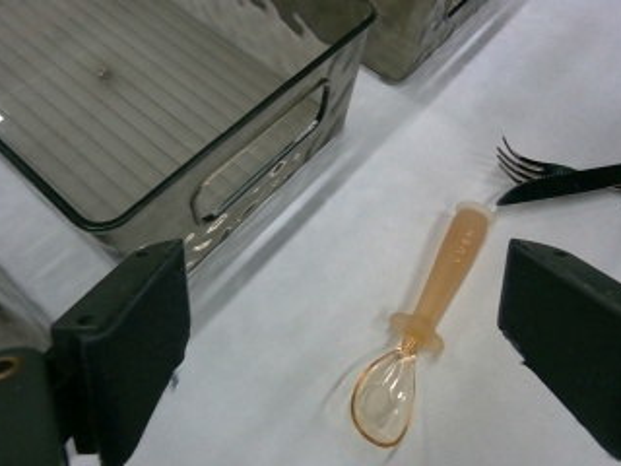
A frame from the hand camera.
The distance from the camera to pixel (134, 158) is 23 cm.
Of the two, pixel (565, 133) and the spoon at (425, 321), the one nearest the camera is the spoon at (425, 321).
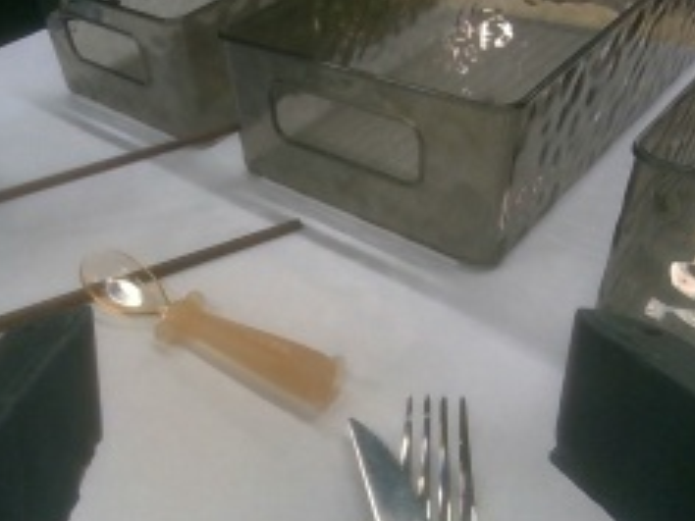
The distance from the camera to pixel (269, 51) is 28 cm.
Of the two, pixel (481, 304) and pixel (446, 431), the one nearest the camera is pixel (446, 431).
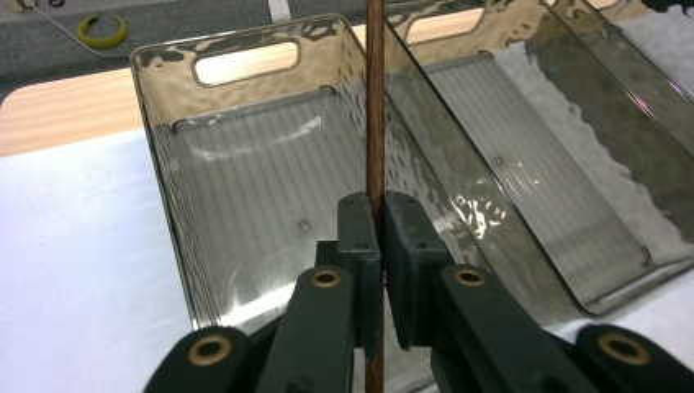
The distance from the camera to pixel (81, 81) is 33 cm.
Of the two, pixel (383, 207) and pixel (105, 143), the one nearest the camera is pixel (383, 207).
